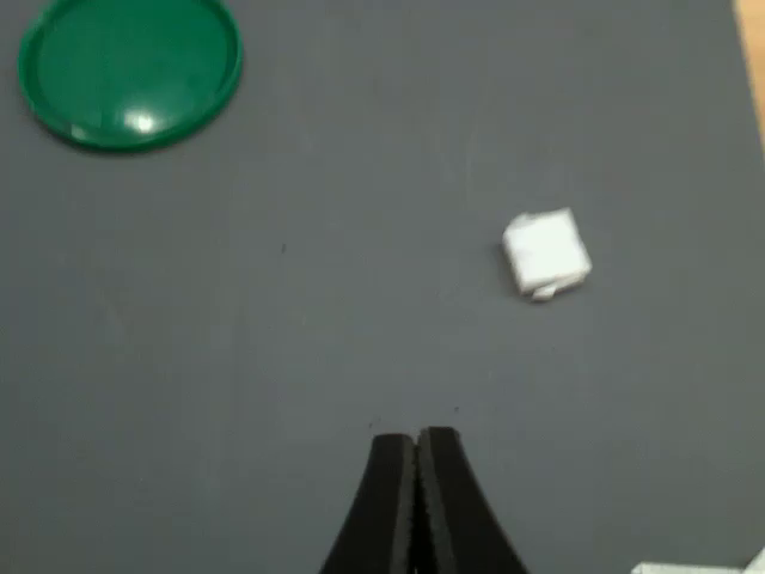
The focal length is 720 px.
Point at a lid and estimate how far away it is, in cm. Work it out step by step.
Position in the image: (132, 71)
Edges: (18, 75), (240, 75)
Apparent span = 240 − 18 = 222 px
Real span ≈ 8.6 cm
Distance = focal length × real span ÷ apparent span = 720 × 8.6 ÷ 222 = 27.9 cm
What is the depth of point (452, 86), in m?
0.29
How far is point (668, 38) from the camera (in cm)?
30.3
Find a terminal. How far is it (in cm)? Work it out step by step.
Position in the image: (546, 254)
Edges: (511, 266), (580, 238)
Apparent span = √((580 − 511)² + (266 − 238)²) = 74 px
Real span ≈ 2.6 cm
Distance = focal length × real span ÷ apparent span = 720 × 2.6 ÷ 74 = 25.3 cm
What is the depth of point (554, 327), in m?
0.26
